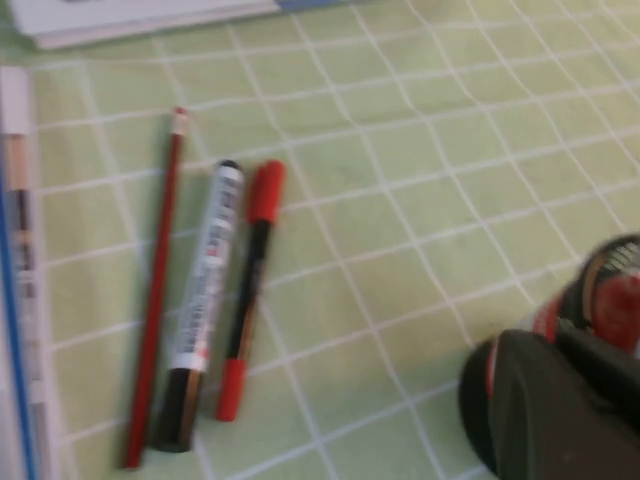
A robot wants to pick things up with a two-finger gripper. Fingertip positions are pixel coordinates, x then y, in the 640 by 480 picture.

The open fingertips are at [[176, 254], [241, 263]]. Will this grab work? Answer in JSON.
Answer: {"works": true}

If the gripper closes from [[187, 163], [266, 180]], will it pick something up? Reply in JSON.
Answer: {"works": false, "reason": "off_balance"}

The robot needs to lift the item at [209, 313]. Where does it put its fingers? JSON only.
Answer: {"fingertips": [[163, 286], [240, 300]]}

